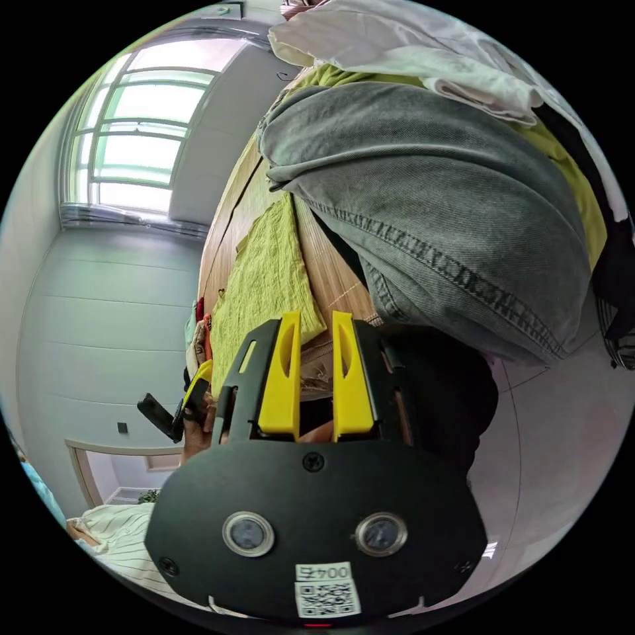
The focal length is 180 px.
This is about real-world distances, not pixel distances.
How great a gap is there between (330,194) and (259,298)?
0.739ft

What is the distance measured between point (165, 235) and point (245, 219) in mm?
2598

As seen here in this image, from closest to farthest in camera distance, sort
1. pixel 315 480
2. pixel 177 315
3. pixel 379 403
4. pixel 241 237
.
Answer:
pixel 315 480 → pixel 379 403 → pixel 241 237 → pixel 177 315

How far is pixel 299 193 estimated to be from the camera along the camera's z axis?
0.194 meters

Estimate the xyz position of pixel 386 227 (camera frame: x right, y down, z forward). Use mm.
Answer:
(47, -67, 115)

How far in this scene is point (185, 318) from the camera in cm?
186.5

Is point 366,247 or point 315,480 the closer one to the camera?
point 315,480

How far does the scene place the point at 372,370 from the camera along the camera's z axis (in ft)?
0.259

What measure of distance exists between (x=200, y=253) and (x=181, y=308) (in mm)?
948

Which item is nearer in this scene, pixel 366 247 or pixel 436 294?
pixel 436 294

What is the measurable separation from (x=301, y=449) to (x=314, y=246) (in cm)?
23.3

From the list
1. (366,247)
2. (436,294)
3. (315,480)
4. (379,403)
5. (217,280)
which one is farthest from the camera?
(217,280)

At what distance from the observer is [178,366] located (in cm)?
162.1

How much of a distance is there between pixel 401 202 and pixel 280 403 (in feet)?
0.429

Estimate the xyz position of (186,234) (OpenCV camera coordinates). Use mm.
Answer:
(-1925, -1273, 2074)

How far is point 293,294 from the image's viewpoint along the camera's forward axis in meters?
0.232

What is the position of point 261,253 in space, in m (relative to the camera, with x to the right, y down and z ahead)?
(-0.117, -0.141, 0.347)

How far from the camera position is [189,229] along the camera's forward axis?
206.9 cm

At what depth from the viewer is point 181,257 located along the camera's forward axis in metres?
2.070

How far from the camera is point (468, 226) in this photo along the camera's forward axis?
0.070m

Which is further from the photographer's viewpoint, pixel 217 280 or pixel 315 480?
pixel 217 280

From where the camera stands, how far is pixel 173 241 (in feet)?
6.715

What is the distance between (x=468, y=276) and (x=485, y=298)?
0.053 feet
